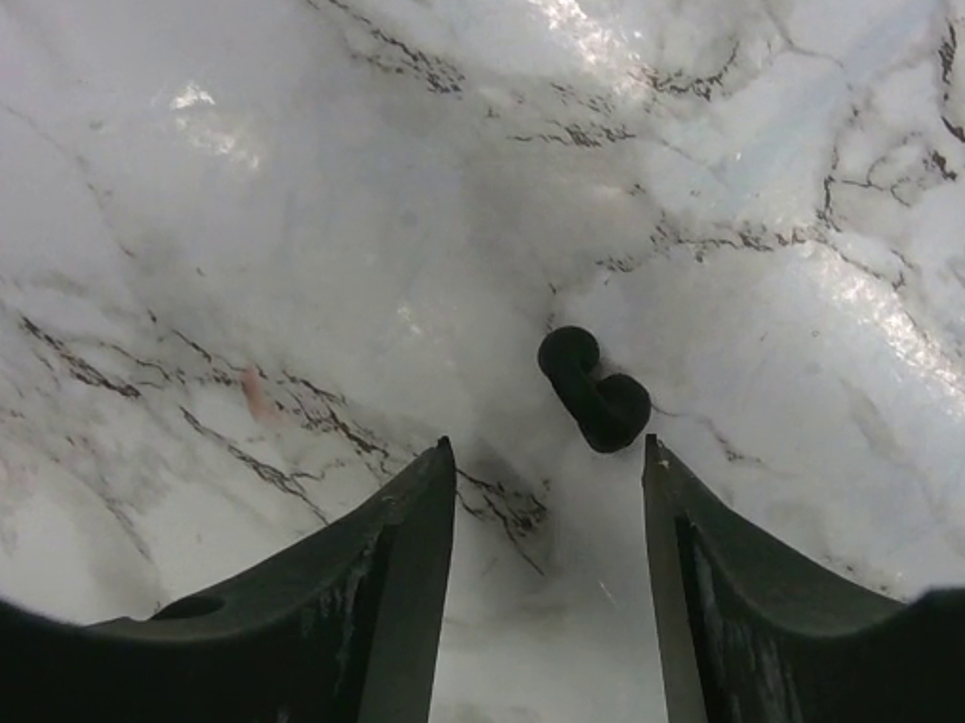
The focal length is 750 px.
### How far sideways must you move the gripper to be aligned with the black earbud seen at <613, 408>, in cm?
Estimate: 1.4 cm to the right.

